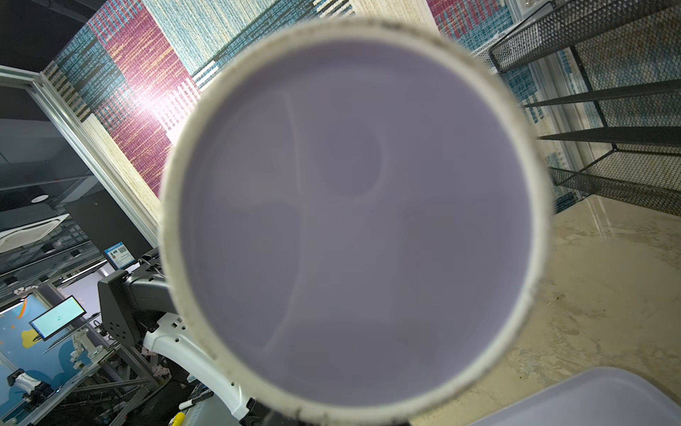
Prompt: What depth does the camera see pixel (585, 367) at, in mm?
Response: Approximately 306 mm

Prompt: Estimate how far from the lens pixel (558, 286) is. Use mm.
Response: Approximately 412 mm

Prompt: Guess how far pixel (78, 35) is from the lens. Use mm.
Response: Approximately 569 mm

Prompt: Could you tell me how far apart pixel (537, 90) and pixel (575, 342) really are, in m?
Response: Approximately 0.502 m

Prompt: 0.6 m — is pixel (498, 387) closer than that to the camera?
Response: Yes

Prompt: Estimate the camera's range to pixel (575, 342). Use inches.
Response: Approximately 13.1 in

